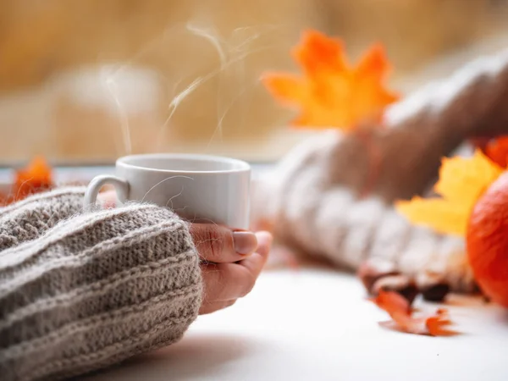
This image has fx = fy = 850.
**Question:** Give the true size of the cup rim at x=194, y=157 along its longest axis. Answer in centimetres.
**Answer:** 8.4

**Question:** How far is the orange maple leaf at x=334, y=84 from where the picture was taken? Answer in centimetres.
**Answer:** 73.6

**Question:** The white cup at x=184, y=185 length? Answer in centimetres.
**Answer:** 9.3

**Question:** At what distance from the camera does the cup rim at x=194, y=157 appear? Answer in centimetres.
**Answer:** 56.8

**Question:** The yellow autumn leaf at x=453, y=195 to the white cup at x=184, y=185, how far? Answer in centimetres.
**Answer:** 22.4

